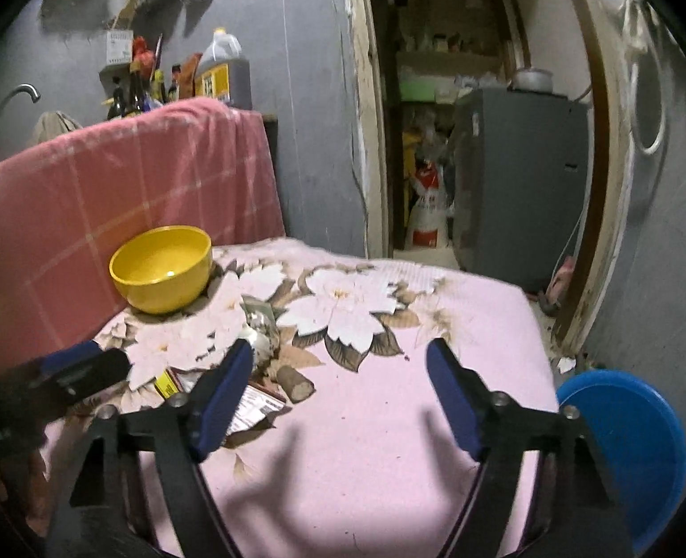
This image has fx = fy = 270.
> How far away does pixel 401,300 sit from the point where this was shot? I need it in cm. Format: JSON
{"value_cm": 23.7}
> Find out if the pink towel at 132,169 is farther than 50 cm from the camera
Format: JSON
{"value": false}
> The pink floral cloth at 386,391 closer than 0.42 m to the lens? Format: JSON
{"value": true}
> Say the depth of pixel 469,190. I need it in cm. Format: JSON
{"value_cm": 105.4}
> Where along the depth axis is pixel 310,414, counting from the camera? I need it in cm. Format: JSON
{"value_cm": 16.8}
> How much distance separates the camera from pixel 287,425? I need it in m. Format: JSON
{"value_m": 0.161}
